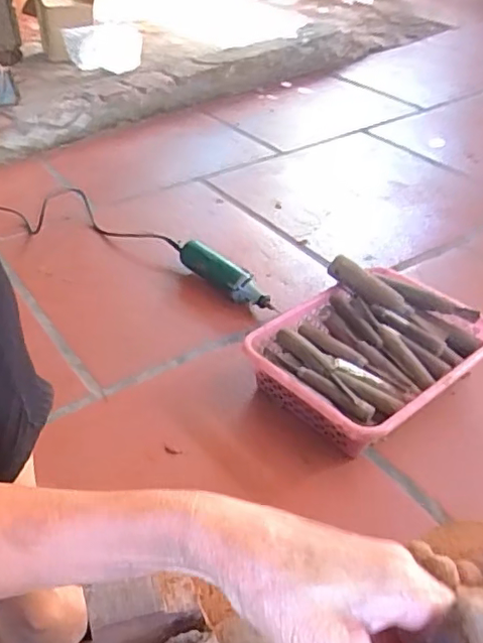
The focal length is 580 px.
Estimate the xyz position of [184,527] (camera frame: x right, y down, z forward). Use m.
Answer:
(-0.027, 0.095, 0.255)

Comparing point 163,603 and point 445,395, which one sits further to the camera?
point 445,395

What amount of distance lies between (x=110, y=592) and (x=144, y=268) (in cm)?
82.4

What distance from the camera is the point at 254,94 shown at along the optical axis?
1.812m

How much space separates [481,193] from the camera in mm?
1369

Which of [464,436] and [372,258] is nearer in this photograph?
[464,436]

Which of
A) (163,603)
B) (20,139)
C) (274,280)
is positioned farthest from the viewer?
(20,139)

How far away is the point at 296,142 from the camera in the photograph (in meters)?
1.575

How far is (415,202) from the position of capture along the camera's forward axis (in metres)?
1.359

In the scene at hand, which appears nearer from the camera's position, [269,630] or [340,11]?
[269,630]

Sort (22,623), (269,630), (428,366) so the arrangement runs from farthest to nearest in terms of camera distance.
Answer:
(428,366)
(22,623)
(269,630)

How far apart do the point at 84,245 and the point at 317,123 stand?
82.0 centimetres

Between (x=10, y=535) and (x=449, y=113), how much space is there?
1.781 m

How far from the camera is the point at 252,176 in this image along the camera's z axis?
1410 mm

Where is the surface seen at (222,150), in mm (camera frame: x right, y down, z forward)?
(-57, -427, 1522)

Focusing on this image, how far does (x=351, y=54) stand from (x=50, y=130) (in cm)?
106.9

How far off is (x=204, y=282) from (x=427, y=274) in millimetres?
416

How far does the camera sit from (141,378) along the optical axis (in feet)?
2.856

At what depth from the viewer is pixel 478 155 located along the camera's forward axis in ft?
5.001

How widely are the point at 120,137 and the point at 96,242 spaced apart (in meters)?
0.509

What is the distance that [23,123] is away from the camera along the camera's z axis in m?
1.455

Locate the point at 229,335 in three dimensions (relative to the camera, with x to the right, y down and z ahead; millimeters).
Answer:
(-23, 25, 959)

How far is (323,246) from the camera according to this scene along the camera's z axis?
117.5cm
